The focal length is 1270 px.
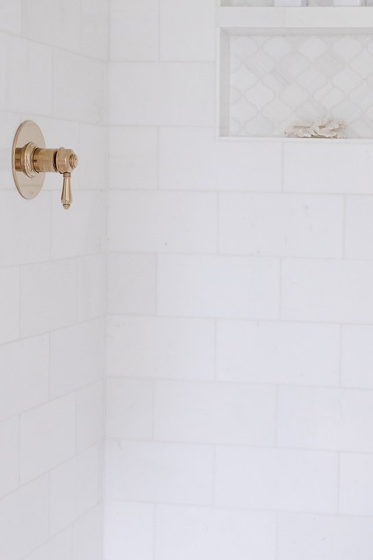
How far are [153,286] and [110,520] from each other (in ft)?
2.35

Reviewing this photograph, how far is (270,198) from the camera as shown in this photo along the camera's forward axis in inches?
144

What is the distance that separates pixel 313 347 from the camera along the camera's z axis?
144 inches

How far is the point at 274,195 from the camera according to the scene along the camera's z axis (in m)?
3.66

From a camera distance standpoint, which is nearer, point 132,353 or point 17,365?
point 17,365

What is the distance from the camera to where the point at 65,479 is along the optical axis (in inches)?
134

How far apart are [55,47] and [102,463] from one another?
4.09 feet

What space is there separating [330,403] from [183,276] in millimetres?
561

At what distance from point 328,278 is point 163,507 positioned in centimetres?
84

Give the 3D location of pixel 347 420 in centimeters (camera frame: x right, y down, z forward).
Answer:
(46, 40, 365)

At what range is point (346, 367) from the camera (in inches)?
143

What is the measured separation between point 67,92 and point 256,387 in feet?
3.32

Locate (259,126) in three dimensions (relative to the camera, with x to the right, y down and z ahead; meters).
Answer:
(0.21, -0.44, 3.75)

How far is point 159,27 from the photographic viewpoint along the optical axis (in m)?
3.69

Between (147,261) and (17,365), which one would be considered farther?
(147,261)

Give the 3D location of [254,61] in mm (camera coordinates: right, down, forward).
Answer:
(196, -631, 3753)

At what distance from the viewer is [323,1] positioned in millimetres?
3724

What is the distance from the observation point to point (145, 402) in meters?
3.76

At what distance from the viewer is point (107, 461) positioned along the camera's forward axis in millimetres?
3786

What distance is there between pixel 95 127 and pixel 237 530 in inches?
48.7
